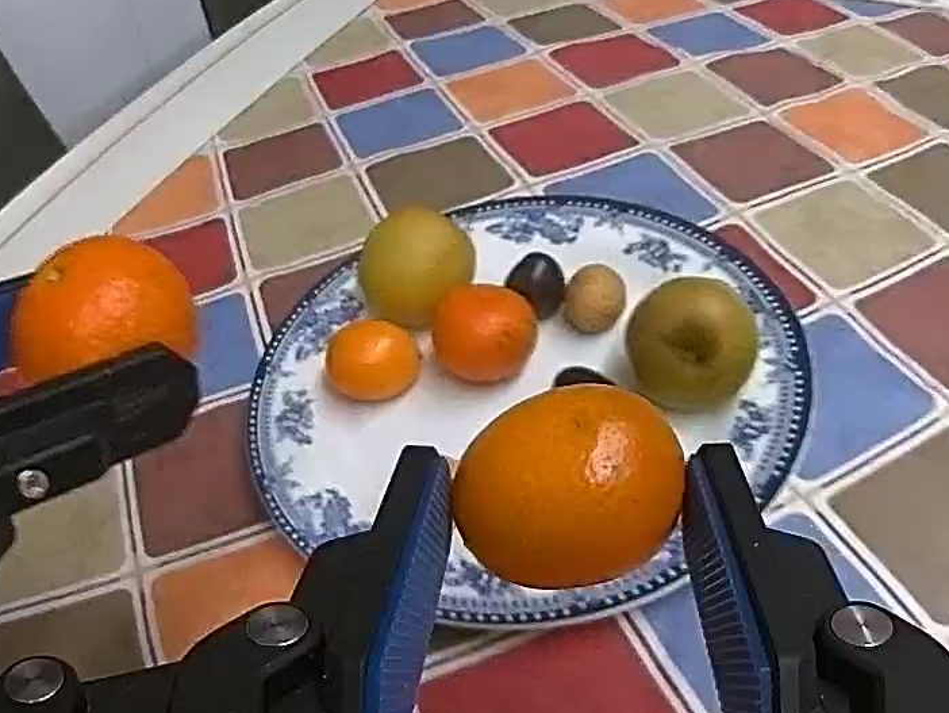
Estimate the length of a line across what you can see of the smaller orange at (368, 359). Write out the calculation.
Physical span ~ 3.6 cm
Endpoints: (325, 359), (419, 359)
Span in pixels = 419 - 325 = 94 px
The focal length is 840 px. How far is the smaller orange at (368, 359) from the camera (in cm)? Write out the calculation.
Depth = focal length * physical span / span in pixels = 840 * 3.6 / 94 = 32.2 cm
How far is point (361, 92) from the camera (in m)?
0.539
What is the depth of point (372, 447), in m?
0.300
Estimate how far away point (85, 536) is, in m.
0.272
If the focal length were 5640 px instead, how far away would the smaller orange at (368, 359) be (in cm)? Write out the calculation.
Depth = focal length * physical span / span in pixels = 5640 * 3.6 / 94 = 216.0 cm
